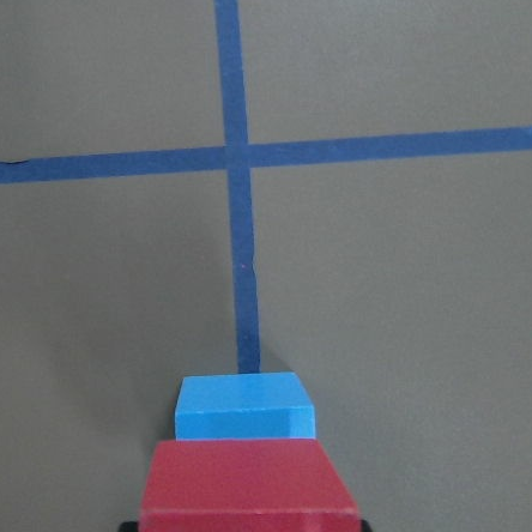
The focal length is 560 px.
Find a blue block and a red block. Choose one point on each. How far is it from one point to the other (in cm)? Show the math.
Blue block: pixel (268, 405), depth ~ 19.2 cm
Red block: pixel (277, 484), depth ~ 13.8 cm
Difference in the image plane ~ 0.6 cm
Depth difference = 19.2 - 13.8 = 5.4 cm
Distance = sqrt(difference in the image plane**2 + depth difference**2) = sqrt(0.6**2 + 5.4**2) = 5.4 cm
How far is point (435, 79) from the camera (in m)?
0.23
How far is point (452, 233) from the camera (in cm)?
23.4
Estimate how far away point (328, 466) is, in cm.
14.6
